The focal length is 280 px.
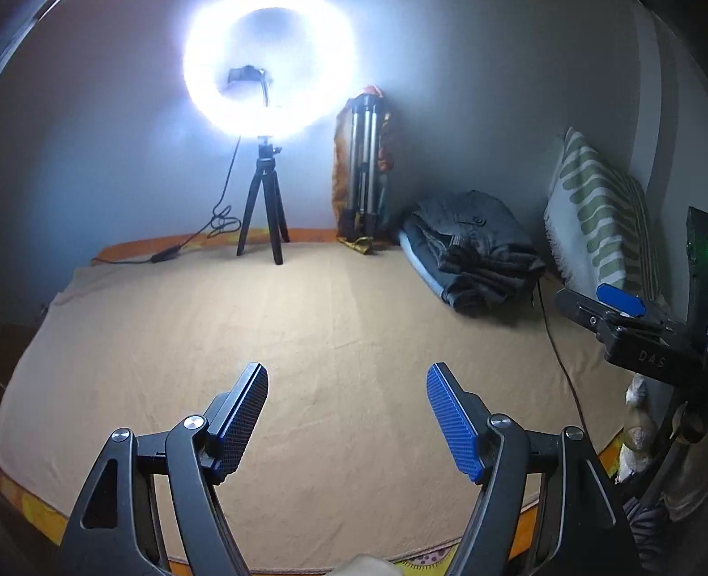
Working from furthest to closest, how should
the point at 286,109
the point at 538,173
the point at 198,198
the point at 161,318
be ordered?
the point at 538,173, the point at 198,198, the point at 286,109, the point at 161,318

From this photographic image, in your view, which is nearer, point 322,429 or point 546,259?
point 322,429

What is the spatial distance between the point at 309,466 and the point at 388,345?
0.18 m

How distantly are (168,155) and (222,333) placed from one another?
16.25 inches

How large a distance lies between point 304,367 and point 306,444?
94 mm

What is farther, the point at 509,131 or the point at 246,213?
the point at 509,131

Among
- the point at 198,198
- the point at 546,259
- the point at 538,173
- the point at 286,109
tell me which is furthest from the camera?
the point at 546,259

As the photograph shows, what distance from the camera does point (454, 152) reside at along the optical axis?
0.55m

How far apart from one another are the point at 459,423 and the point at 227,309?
355 mm

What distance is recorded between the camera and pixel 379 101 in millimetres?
420

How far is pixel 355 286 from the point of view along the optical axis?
0.44 m

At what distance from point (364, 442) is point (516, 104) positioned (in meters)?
0.76

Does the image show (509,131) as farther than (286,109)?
Yes

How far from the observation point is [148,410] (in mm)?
211

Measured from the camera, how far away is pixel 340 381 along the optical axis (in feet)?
0.95

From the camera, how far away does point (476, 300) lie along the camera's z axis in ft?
1.36

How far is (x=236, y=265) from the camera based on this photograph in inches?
17.74

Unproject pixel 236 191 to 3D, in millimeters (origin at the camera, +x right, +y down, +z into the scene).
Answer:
(-244, -203, 514)

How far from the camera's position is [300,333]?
1.119 feet

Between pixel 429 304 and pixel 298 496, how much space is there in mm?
332

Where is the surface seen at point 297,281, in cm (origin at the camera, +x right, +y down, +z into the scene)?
(-8.9, -1.1, 43.4)

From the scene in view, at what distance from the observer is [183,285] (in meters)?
0.39

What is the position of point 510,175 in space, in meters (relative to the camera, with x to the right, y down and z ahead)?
(0.409, -0.294, 0.594)
